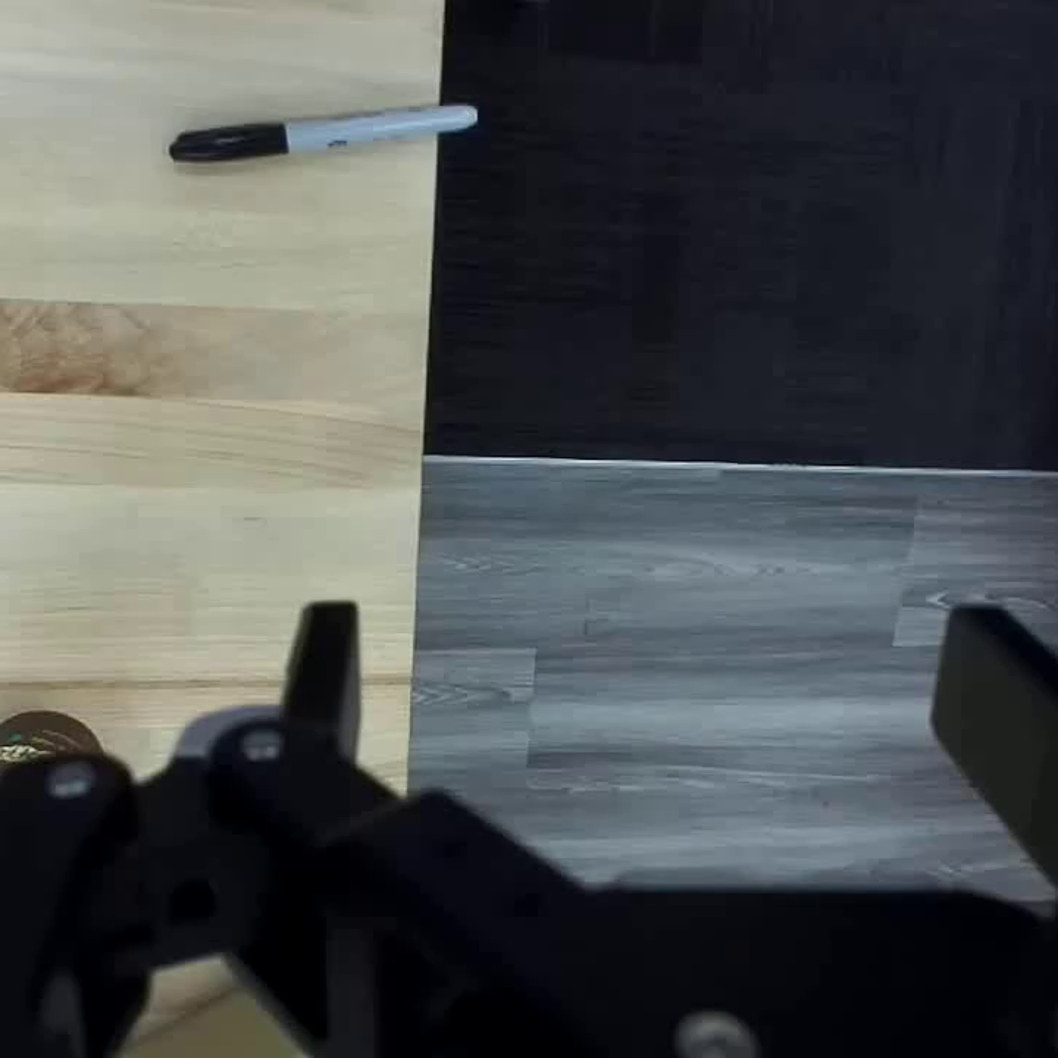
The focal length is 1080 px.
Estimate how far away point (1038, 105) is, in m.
1.459
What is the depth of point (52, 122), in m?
0.470
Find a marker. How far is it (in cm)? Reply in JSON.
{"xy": [316, 134], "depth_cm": 47.6}
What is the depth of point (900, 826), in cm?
174.1
